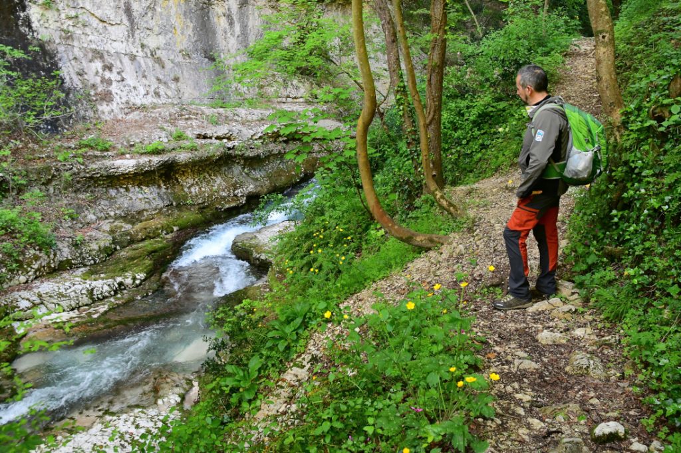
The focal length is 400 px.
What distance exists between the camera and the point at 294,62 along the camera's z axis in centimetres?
759

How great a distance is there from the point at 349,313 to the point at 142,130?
1184cm

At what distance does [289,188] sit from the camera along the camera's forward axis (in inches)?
543

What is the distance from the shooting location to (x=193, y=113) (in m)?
14.5

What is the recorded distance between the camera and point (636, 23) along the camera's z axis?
9078 millimetres

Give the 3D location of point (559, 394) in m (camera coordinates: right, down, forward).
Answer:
(1.59, 1.22, 2.90)

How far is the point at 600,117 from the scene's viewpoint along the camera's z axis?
554 centimetres

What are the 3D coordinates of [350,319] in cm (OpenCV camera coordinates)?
(9, 88, 379)

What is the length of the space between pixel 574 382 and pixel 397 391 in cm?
131

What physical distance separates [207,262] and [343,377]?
7.11 meters

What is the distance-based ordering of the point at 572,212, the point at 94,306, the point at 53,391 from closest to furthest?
the point at 572,212, the point at 53,391, the point at 94,306

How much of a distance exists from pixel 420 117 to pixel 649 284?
12.1 feet

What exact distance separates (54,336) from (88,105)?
951cm

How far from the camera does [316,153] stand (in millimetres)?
14547

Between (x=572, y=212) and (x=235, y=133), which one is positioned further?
(x=235, y=133)

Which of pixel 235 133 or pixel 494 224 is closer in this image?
pixel 494 224

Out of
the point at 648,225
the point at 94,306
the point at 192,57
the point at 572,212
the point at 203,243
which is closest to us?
the point at 648,225

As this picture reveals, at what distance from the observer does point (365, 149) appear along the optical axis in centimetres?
512

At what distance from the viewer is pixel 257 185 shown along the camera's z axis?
1333 cm

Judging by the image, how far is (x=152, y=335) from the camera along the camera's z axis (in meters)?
7.24

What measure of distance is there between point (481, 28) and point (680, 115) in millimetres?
16928

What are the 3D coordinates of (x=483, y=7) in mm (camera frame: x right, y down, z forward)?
(6756, -10378, 18922)

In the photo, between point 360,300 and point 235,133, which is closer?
point 360,300
